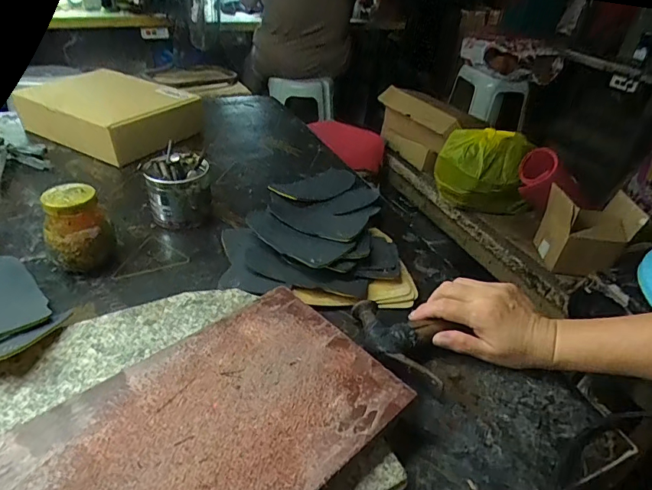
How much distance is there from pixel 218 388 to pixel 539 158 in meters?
1.018

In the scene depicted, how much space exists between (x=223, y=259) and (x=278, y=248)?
0.074 metres

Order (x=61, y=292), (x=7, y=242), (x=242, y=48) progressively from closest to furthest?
(x=61, y=292) → (x=7, y=242) → (x=242, y=48)

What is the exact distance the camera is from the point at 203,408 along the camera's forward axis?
1.124ft

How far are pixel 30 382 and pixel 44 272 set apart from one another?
180mm

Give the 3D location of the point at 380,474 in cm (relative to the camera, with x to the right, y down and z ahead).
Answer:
(4.1, 17.3, 33.0)

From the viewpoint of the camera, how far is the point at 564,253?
96.0 cm

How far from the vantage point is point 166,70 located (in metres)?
2.090

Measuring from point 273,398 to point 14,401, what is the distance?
0.214m

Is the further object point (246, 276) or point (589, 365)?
point (246, 276)

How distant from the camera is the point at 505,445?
1.224 ft

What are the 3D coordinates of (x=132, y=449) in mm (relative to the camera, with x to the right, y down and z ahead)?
(-138, 146, 313)

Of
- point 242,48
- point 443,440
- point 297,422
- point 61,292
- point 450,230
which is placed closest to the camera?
point 297,422

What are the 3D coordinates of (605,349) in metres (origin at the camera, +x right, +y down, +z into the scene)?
(0.251, 0.094, 0.393)

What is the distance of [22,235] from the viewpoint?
1.878ft

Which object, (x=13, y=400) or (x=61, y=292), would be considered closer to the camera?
(x=13, y=400)

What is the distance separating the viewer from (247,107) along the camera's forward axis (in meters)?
1.034

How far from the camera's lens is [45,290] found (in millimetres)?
495

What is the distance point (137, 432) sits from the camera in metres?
0.323

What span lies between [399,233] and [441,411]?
11.01 inches

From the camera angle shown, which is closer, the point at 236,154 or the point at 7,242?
the point at 7,242

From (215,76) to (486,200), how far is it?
4.586 ft

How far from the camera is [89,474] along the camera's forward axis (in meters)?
0.296
